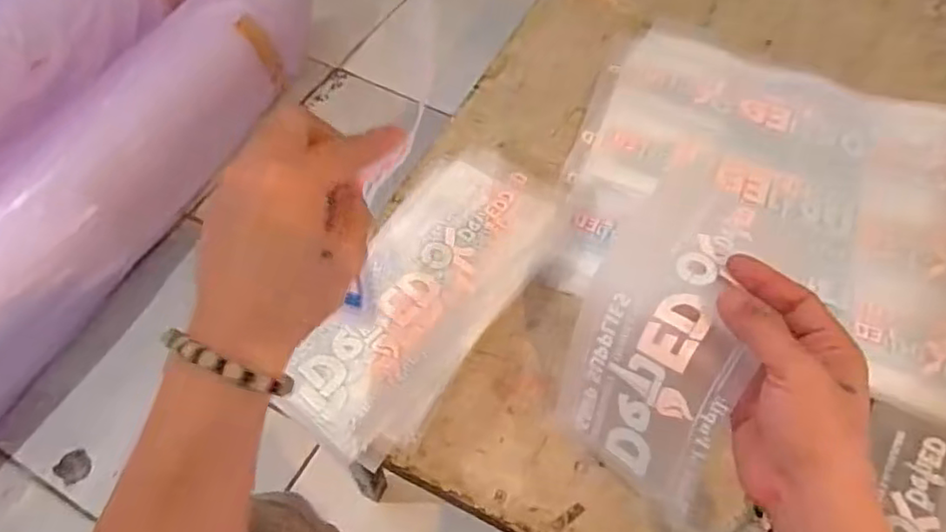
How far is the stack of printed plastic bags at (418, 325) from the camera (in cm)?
51.8
